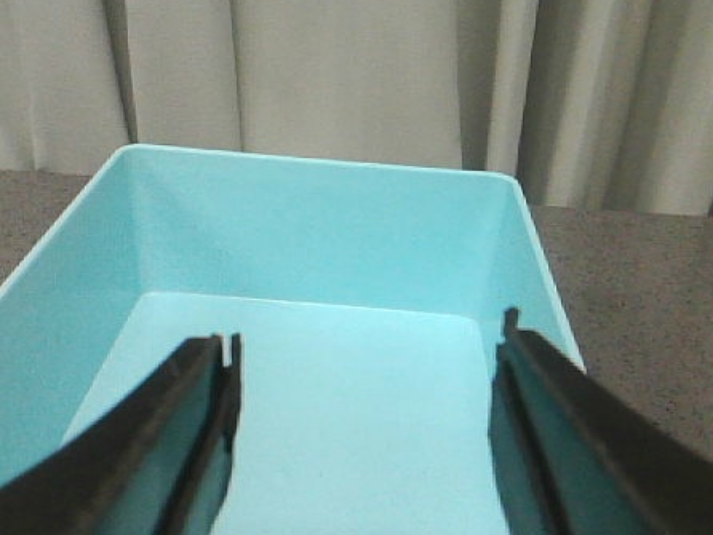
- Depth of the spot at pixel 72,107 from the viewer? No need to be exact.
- The spot at pixel 72,107 has a depth from the camera of 63 centimeters.
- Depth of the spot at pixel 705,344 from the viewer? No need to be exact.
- The spot at pixel 705,344 has a depth from the camera of 51 centimeters.
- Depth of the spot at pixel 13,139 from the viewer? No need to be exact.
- The spot at pixel 13,139 has a depth from the camera of 66 centimeters.
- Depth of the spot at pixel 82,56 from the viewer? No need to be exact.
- The spot at pixel 82,56 has a depth from the camera of 60 centimeters.
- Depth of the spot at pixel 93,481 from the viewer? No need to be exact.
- The spot at pixel 93,481 has a depth from the camera of 8 centimeters.
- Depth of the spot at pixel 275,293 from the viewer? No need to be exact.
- The spot at pixel 275,293 has a depth from the camera of 51 centimeters.
